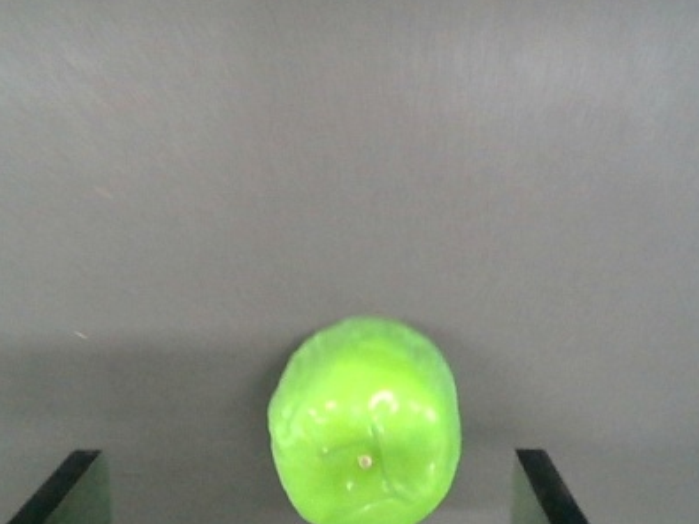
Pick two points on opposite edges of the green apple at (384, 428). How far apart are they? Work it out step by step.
Physical size ≈ 6.3 cm
Edge pixels: (269, 428), (459, 428)
Apparent size = 459 − 269 = 190 px
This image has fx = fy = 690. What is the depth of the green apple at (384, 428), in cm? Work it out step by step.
Depth = focal length × physical size / apparent size = 690 × 6.3 / 190 = 22.9 cm
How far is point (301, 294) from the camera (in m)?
0.293
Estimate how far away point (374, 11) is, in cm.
28.8
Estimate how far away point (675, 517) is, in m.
0.292
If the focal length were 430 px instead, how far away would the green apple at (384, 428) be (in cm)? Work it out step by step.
Depth = focal length × physical size / apparent size = 430 × 6.3 / 190 = 14.3 cm
